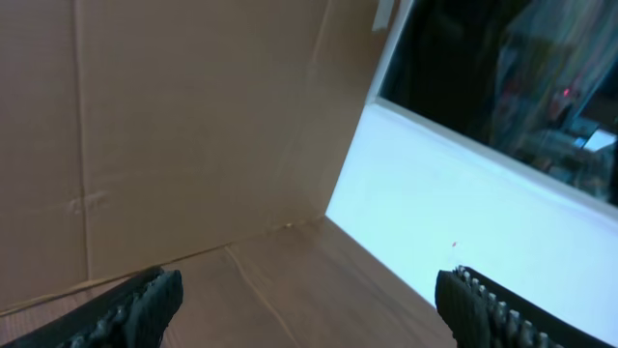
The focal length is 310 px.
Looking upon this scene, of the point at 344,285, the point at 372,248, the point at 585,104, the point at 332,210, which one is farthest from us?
the point at 332,210

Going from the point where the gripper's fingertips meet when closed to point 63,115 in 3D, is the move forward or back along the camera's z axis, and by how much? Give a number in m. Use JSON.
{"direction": "forward", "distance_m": 0.294}

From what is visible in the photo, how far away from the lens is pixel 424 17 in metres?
0.734

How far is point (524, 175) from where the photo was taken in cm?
60.2

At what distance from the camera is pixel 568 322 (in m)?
0.566

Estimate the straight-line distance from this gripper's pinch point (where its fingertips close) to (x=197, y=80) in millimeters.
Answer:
461

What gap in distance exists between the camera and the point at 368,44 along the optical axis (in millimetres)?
703

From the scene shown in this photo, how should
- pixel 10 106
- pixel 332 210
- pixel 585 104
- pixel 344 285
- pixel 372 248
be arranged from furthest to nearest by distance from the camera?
pixel 332 210 > pixel 372 248 > pixel 344 285 > pixel 585 104 > pixel 10 106

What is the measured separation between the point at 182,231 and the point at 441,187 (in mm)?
563

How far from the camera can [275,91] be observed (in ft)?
1.958

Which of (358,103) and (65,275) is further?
(358,103)

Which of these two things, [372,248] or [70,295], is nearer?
[70,295]

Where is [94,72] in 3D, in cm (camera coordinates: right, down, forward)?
(-27.1, -12.7, 38.7)

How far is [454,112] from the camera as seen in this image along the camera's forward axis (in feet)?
2.333

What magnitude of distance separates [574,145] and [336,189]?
549 millimetres

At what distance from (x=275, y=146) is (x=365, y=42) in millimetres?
304

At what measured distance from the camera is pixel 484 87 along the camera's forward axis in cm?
66.3

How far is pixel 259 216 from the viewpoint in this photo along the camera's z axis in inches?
29.87

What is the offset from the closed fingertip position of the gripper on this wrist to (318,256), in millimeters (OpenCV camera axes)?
(18, 171, 694)

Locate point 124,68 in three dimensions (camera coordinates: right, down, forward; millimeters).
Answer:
(-245, -140, 407)

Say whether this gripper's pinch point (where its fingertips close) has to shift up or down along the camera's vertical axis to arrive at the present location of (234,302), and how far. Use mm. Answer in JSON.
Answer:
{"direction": "down", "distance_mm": 210}

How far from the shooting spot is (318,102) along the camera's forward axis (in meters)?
0.692

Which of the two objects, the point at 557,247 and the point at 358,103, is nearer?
the point at 557,247

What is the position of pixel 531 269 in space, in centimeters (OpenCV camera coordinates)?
(42.4, 18.1, 59.7)

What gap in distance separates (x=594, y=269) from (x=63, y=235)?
0.864 meters

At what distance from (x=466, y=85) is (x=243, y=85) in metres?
0.484

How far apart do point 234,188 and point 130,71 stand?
1.003 ft
